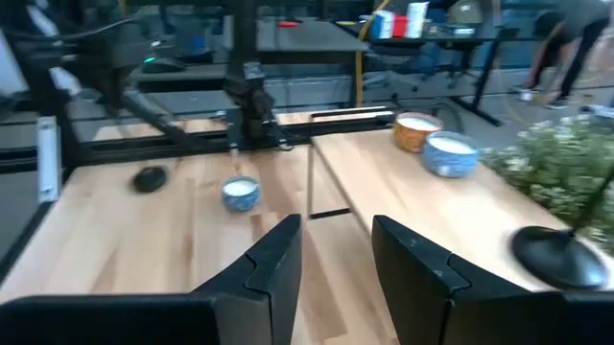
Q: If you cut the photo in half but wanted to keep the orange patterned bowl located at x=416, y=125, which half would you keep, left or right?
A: right
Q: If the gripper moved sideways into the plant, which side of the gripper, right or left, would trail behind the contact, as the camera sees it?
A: left
